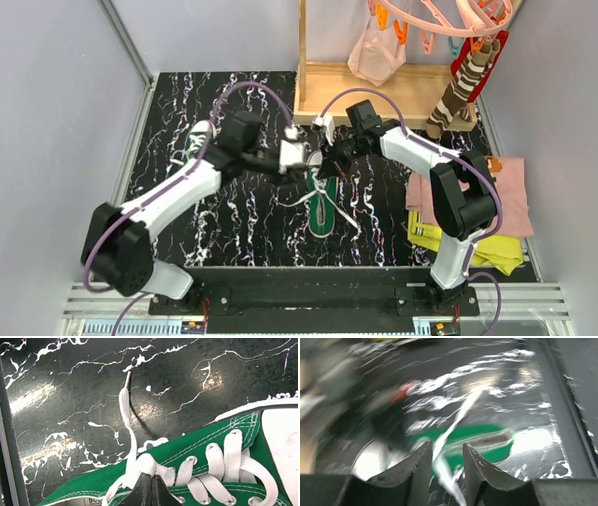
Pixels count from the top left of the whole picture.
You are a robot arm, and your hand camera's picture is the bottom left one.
**distance gripper fingertips→the green shoe @ (203,448) (cm)? A rough figure will do. Leave out the unit.**
5

